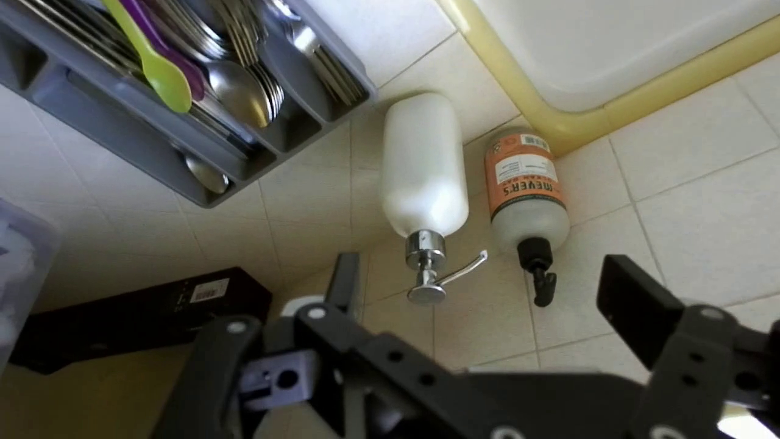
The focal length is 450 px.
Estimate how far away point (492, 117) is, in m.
0.439
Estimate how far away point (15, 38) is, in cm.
38.4
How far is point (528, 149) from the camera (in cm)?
41.7
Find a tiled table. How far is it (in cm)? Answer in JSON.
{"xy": [718, 183], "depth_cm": 35.0}
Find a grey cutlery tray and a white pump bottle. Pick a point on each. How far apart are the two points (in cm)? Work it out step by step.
Grey cutlery tray: at (103, 118), depth: about 43.3 cm
White pump bottle: at (423, 162), depth: about 35.3 cm
Gap in the image plane: about 30.9 cm
Depth gap = 43.3 - 35.3 = 8.0 cm
Straight-line distance = sqrt(gap in the image plane^2 + depth gap^2) = sqrt(30.9^2 + 8.0^2) = 31.9 cm
